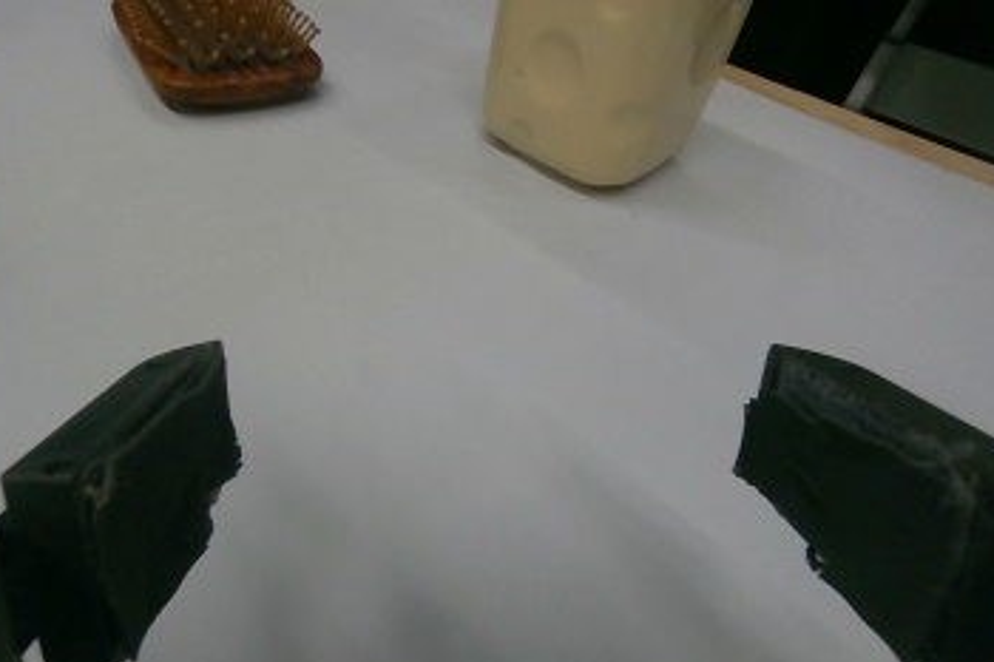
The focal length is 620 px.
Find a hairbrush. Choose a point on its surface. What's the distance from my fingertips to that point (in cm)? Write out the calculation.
Where the fingertips would meet: at (474, 376), depth: about 11.2 cm
Hairbrush: at (222, 52), depth: about 27.9 cm
Forward = object depth - fingertip depth = 27.9 - 11.2 = 16.7 cm
Right of the fingertips: about -10.1 cm
Down from the fingertips: about -13.7 cm
Distance = sqrt(forward^2 + right^2 + down^2) = sqrt(16.7^2 + (-10.1)^2 + (-13.7)^2) = 23.8 cm
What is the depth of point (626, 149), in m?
0.253
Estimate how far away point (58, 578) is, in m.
0.061
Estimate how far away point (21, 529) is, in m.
0.060
